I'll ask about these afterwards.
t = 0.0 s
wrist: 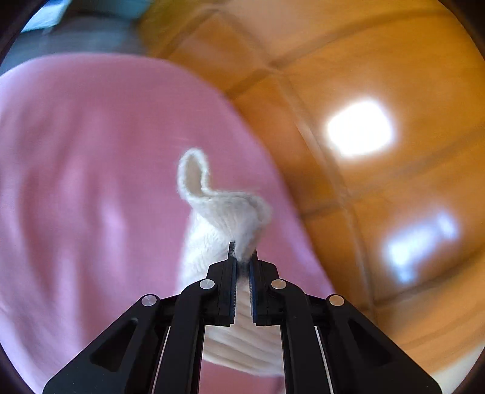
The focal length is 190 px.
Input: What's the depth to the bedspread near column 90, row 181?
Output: ~12.2cm
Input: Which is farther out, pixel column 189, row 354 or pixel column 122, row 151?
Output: Pixel column 122, row 151
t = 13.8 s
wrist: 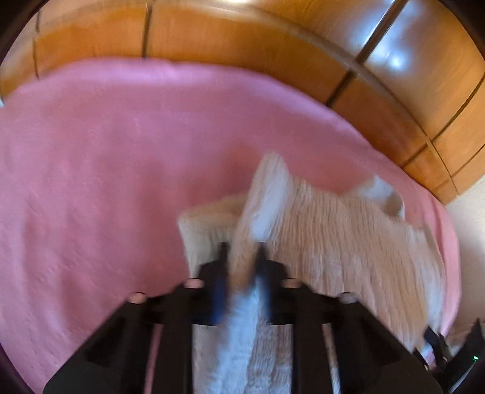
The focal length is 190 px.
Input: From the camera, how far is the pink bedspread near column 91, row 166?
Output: ~11.8cm
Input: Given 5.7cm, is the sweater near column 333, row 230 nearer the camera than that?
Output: No
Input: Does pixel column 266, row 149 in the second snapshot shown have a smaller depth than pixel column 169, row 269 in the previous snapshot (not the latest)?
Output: No
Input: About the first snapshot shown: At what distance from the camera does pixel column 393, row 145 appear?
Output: ~32.6cm
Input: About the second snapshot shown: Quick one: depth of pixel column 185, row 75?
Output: ~21.9cm
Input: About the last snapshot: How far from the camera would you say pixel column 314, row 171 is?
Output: ~20.5cm
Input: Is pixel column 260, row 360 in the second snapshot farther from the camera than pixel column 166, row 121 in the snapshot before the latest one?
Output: No
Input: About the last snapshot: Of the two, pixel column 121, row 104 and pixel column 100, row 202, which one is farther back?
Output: Pixel column 121, row 104
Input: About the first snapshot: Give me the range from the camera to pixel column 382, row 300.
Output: ~43.3cm
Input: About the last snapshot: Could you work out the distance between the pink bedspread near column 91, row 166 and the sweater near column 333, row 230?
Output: ~21.0cm
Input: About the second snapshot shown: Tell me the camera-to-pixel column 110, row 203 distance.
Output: ~11.3cm
